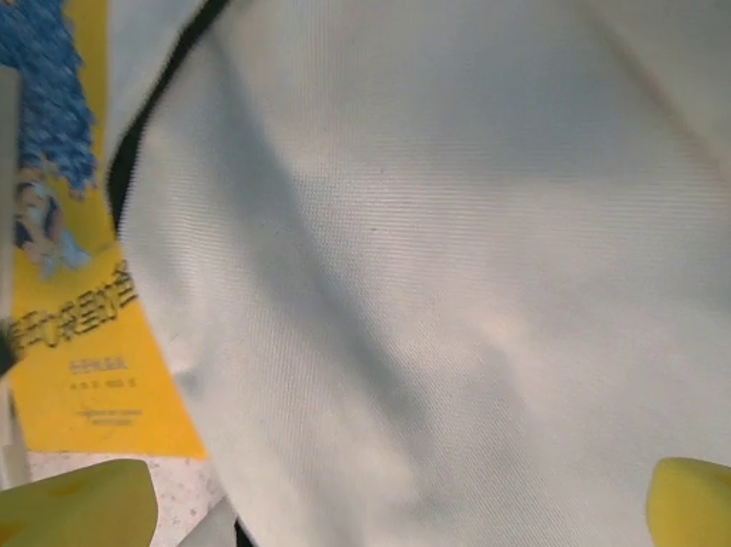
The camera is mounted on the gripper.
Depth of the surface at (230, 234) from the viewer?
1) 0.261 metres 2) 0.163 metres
2
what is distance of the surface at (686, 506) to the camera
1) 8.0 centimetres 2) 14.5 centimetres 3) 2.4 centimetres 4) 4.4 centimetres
1
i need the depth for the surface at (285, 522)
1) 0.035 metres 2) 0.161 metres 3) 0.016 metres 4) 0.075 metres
2
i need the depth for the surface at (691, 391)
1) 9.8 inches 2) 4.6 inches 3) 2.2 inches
2
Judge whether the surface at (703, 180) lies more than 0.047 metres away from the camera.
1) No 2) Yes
2
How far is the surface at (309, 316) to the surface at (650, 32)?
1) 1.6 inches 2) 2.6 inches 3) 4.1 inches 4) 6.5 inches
3
